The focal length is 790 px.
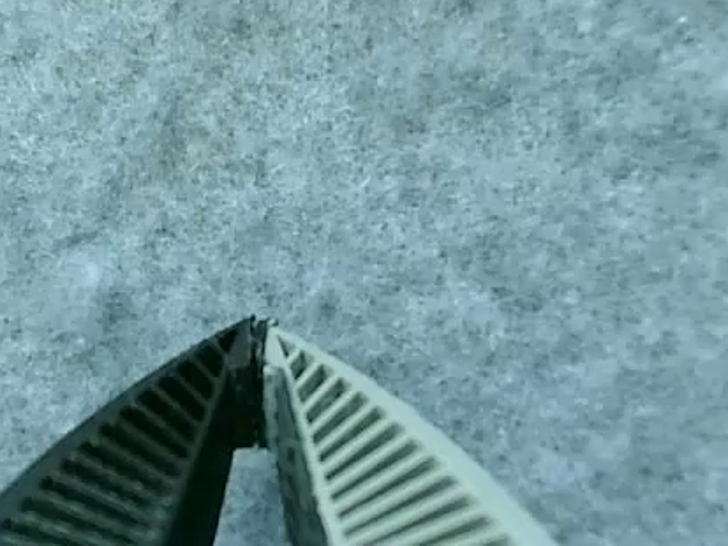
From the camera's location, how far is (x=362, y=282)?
12.7 centimetres

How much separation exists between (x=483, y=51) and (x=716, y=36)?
0.033 m

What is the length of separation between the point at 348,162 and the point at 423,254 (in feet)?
0.062

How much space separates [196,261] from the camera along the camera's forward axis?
5.15 inches

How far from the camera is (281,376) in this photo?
114 millimetres

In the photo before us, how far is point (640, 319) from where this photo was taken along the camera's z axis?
0.123m

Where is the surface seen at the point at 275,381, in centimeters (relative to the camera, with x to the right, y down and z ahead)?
(-1.3, 1.6, 11.5)

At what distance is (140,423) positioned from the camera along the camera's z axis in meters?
0.103

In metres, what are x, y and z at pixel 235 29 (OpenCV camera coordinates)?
(-0.021, -0.040, 0.128)

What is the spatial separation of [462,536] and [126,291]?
74 millimetres

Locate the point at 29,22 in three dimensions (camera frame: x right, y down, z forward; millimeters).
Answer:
(-58, -44, 133)

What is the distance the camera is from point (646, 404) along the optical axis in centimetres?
12.3

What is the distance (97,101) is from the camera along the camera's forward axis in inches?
5.18

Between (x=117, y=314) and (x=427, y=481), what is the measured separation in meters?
0.066

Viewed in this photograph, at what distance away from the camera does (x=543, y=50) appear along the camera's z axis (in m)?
0.122

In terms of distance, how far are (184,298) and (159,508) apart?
47mm

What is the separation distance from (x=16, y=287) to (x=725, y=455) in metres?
0.116

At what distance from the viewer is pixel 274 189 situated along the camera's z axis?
12.8cm
